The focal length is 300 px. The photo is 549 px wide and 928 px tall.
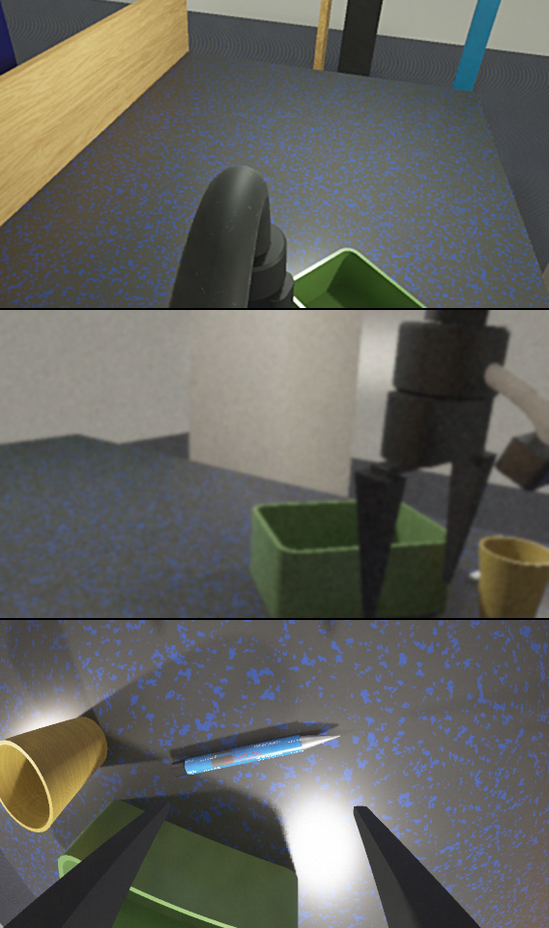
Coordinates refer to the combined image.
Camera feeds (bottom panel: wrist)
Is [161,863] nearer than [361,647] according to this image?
No

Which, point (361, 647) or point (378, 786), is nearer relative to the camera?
point (361, 647)

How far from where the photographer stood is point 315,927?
31.8 cm

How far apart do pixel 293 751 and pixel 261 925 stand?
0.13 m

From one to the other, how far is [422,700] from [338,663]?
0.231ft

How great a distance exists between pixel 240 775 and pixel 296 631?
0.12m

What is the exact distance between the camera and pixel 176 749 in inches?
9.07

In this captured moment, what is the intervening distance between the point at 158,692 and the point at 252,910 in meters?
0.18

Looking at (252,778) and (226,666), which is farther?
(252,778)

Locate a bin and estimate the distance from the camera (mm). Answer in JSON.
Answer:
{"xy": [194, 888], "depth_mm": 211}

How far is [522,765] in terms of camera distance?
0.21 metres

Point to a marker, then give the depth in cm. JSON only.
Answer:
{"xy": [248, 754], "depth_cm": 21.5}

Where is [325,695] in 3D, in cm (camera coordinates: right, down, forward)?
(3.6, -5.6, 20.5)

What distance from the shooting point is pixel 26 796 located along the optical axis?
180mm

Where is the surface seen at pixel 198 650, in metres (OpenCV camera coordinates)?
(-0.055, -0.089, 0.196)

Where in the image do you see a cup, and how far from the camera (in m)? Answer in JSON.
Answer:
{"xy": [55, 764], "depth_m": 0.159}

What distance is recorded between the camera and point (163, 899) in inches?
7.49

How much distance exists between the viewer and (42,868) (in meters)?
0.32

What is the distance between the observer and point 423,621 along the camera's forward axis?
0.17m

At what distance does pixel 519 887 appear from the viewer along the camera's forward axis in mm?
287
